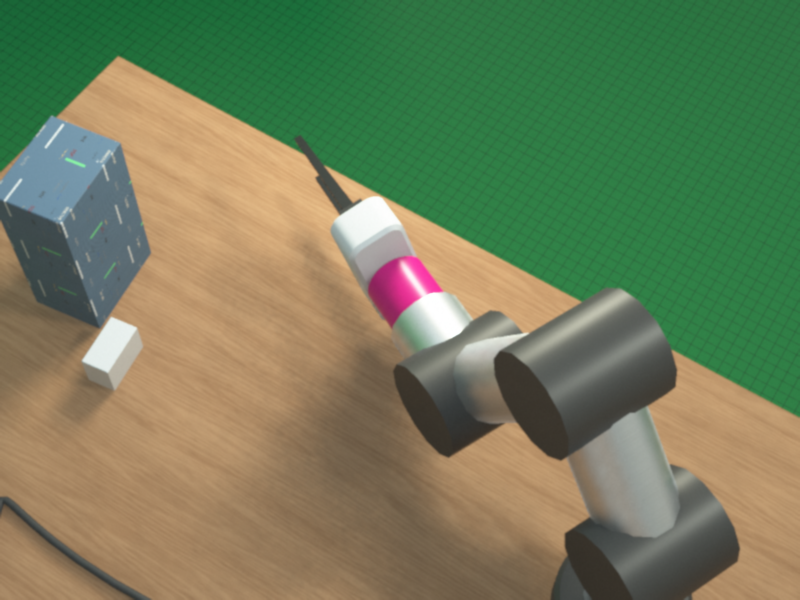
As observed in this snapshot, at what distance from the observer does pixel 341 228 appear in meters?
1.008

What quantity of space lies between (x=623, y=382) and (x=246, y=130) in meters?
0.581

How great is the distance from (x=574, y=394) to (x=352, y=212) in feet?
0.982

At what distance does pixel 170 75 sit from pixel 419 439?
52.44 inches

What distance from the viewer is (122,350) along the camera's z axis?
3.541 ft

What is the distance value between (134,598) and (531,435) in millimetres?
365

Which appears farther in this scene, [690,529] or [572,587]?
[572,587]

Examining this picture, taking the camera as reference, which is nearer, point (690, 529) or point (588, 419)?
point (588, 419)

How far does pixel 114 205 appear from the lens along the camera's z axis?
1062 millimetres

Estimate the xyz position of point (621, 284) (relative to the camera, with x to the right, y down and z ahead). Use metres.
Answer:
(0.355, -0.025, 2.018)

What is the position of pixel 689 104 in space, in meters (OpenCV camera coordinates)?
(0.509, -0.344, 2.213)

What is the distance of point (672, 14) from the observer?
232.4 centimetres

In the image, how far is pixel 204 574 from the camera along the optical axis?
101.3 centimetres

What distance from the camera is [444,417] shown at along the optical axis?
927mm

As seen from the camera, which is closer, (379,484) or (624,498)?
(624,498)

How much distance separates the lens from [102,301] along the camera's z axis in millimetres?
1111

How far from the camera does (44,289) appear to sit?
1109 mm
